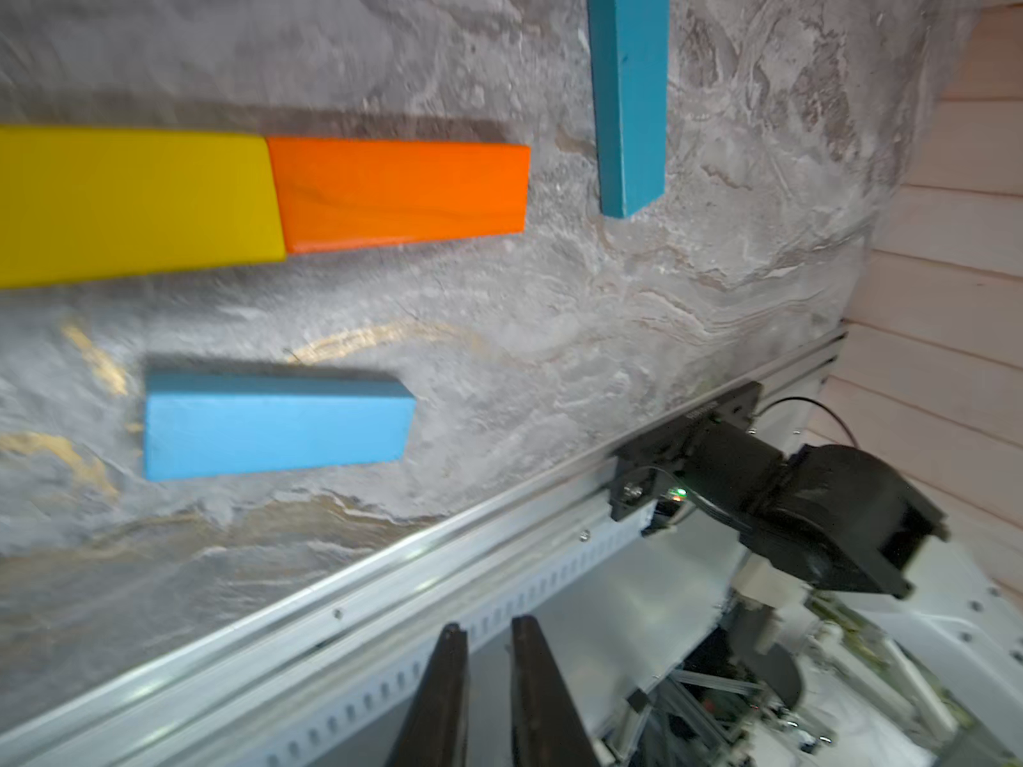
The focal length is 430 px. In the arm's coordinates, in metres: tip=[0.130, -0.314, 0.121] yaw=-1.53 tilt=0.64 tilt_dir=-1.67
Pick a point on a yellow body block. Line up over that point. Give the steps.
Yellow body block: pixel (22, 206)
Going straight down, the gripper lands at: (339, 424)
Offset right in the picture ≈ -0.055 m
Offset up in the picture ≈ 0.077 m
Picture right, in the arm's axes = (cos(yaw), sin(yaw)) = (cos(-1.53), sin(-1.53)) = (0.041, -0.999)
Picture up, in the arm's axes = (-sin(yaw), cos(yaw)) = (0.999, 0.041)
Move = offset right × picture right + offset up × picture up = -0.055 × (0.041, -0.999) + 0.077 × (0.999, 0.041) = (0.075, 0.058) m
Target = tip + move = (0.130, -0.314) + (0.075, 0.058) = (0.205, -0.256) m
Length of the move = √(0.075² + 0.058²) = 0.095 m
Lined up already (within 0.02 m)? 0.095 ≥ 0.02, so no
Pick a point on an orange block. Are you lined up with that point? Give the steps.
Orange block: pixel (362, 193)
Going straight down, the gripper lands at: (339, 424)
Offset right in the picture ≈ 0.020 m
Offset up in the picture ≈ 0.073 m
Picture right, in the arm's axes = (cos(yaw), sin(yaw)) = (cos(-1.53), sin(-1.53)) = (0.041, -0.999)
Picture up, in the arm's axes = (-sin(yaw), cos(yaw)) = (0.999, 0.041)
Move = offset right × picture right + offset up × picture up = 0.020 × (0.041, -0.999) + 0.073 × (0.999, 0.041) = (0.074, -0.017) m
Target = tip + move = (0.130, -0.314) + (0.074, -0.017) = (0.204, -0.331) m
Length of the move = √(0.074² + (-0.017)²) = 0.076 m
Lined up (within 0.02 m)? 0.076 ≥ 0.02, so no
